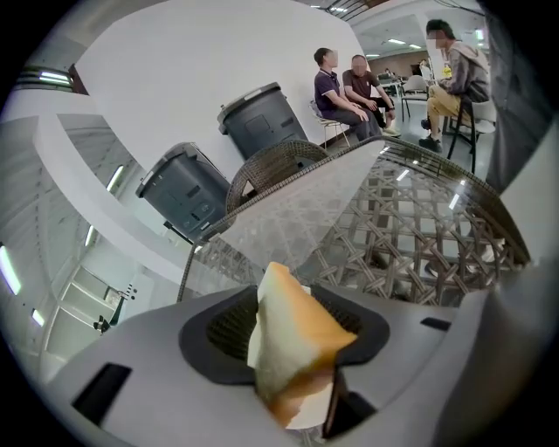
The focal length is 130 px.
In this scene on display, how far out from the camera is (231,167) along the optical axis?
161.8cm

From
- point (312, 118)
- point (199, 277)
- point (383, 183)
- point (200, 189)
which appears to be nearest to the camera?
point (383, 183)

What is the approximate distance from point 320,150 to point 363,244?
1.608 ft

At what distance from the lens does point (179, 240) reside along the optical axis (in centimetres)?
243.7

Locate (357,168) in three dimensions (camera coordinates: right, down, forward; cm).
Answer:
(16.6, -11.8, 25.3)

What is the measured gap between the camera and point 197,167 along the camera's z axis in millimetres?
869

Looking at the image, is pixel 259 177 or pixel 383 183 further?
pixel 259 177

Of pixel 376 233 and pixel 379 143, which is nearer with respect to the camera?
pixel 376 233

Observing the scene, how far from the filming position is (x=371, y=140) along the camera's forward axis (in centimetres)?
28.4

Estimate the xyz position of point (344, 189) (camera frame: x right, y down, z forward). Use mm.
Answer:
(122, -64, 237)

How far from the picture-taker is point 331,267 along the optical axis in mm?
161

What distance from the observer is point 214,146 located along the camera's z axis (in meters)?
1.39

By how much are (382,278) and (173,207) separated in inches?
48.23

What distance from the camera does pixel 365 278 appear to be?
13.1 cm

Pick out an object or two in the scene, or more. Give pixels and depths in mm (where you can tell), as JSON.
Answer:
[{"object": "slice", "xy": [298, 335]}, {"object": "wicker chair", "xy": [279, 165], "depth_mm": 671}]

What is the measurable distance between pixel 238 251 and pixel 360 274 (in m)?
0.23

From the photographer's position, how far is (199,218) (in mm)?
981

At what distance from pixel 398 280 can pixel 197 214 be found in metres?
1.18
